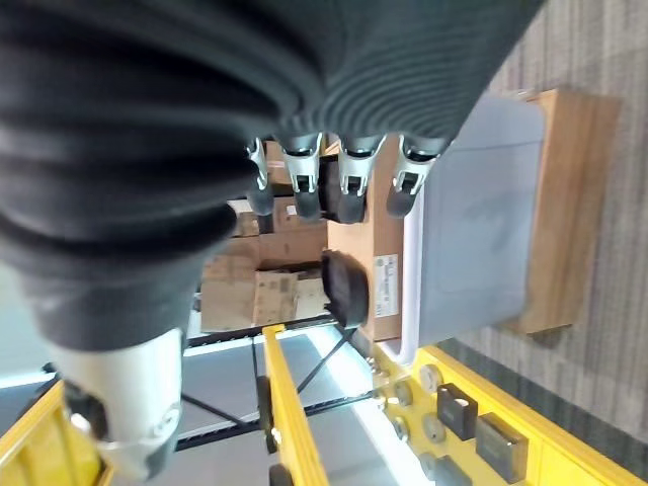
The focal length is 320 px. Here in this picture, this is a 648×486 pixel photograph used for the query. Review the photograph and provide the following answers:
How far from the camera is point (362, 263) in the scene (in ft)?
2.114

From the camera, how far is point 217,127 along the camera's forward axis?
0.067m

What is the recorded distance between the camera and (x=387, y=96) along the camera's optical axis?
94 millimetres

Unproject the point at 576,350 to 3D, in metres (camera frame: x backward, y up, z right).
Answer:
(-0.773, -0.224, 0.657)

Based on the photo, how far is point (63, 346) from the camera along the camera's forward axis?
2.93 inches

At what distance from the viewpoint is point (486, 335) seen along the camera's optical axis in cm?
106.2

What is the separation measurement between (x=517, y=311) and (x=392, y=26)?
2.594 feet

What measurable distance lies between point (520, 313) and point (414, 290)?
31.2 cm

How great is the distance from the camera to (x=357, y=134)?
0.365 ft

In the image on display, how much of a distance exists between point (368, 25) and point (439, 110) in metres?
0.049

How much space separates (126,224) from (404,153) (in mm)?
123

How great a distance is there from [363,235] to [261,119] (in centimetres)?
55.9

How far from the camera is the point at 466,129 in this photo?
54.2 cm

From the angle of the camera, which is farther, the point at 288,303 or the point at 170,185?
the point at 288,303

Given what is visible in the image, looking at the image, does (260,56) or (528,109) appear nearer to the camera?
(260,56)

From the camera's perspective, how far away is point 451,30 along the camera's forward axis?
2.86 inches

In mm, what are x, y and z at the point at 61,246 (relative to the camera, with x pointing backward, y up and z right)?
(-64, 2, -49)

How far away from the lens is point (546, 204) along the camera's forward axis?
2.076 feet

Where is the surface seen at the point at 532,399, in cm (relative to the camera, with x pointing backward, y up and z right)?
(-90.8, -40.0, 64.2)

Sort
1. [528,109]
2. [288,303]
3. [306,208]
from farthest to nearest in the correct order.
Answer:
1. [288,303]
2. [528,109]
3. [306,208]

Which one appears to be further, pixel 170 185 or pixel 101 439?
pixel 101 439

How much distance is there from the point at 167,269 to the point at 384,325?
0.606 metres

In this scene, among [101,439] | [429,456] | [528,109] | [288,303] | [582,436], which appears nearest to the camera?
[101,439]
